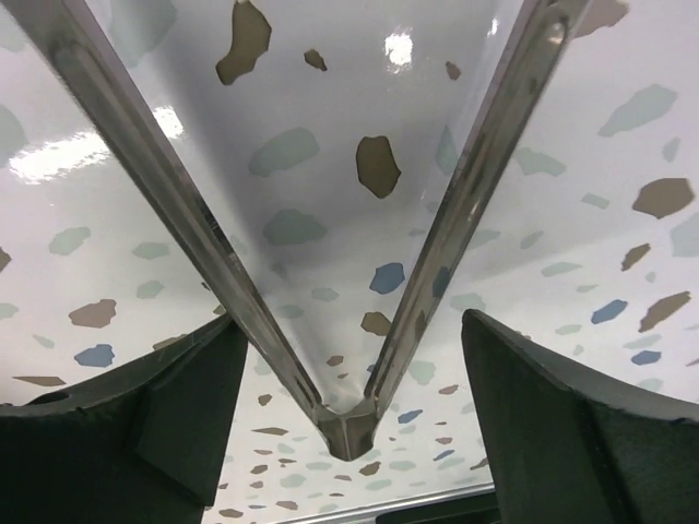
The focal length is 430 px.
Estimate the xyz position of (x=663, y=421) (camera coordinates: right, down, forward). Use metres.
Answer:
(0.039, 0.019, 0.054)

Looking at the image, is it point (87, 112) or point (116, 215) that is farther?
point (116, 215)

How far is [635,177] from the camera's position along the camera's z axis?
0.445ft

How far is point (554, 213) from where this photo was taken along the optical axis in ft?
0.469

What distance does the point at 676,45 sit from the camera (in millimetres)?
109

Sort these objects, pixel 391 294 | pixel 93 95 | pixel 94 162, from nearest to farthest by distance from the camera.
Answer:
pixel 93 95, pixel 94 162, pixel 391 294

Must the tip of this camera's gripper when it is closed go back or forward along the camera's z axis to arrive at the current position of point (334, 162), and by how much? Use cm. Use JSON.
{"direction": "back", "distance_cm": 2.6}

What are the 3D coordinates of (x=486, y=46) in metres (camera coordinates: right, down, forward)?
(0.032, -0.055, 0.105)

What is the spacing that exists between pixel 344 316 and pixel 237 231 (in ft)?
0.180

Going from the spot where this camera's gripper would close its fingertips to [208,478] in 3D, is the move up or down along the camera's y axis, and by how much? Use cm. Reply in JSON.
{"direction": "down", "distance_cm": 3.7}

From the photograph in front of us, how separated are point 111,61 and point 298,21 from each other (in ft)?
0.144

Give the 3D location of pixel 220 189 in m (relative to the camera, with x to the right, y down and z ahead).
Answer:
(-0.040, -0.023, 0.126)

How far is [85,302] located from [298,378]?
84 millimetres

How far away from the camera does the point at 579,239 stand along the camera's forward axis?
0.152m

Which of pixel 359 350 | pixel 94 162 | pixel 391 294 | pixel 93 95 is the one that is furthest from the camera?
pixel 359 350

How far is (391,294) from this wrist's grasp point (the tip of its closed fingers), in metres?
0.021

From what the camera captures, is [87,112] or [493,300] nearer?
[87,112]

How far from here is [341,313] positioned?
16.7 centimetres

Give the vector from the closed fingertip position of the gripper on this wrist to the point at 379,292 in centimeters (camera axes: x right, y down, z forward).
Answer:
(0.9, -0.9, 1.1)

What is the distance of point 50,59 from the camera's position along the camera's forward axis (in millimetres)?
90

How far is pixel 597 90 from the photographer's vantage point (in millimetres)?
115

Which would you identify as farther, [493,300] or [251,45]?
[493,300]

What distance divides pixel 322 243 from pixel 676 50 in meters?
0.111

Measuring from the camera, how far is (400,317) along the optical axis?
0.166 metres

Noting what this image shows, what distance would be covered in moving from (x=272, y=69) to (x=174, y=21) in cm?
2.3

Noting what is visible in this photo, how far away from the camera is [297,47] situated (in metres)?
0.102
